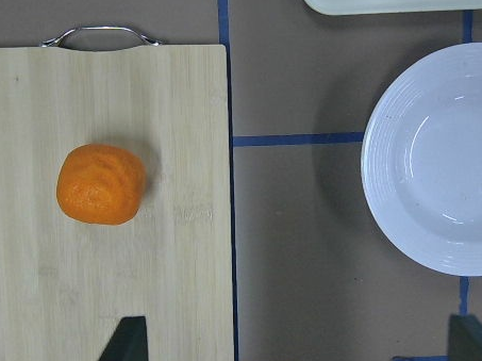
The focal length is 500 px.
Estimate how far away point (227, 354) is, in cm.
50.7
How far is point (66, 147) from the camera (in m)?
0.49
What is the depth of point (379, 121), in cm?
46.8
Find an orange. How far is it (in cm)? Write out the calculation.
Position in the image: (101, 184)
Edge pixels: (57, 178), (145, 190)
Apparent span = √((145 - 57)² + (190 - 178)²) = 89 px
Physical span ≈ 7.5 cm
Depth = focal length · physical span / apparent span = 500 · 7.5 / 89 = 42.1 cm
